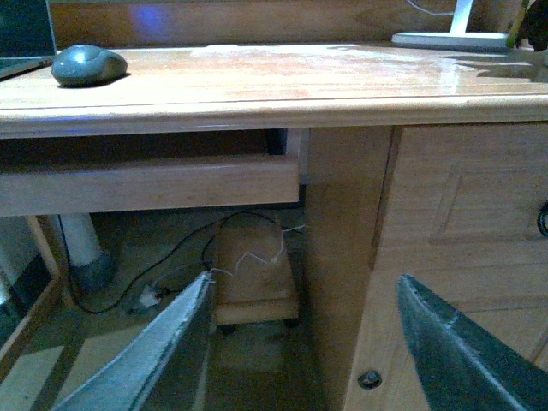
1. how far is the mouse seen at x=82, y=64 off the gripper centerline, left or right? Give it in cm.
Approximately 21.5 cm left.
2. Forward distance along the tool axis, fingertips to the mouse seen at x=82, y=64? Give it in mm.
The mouse seen at x=82, y=64 is 316 mm ahead.
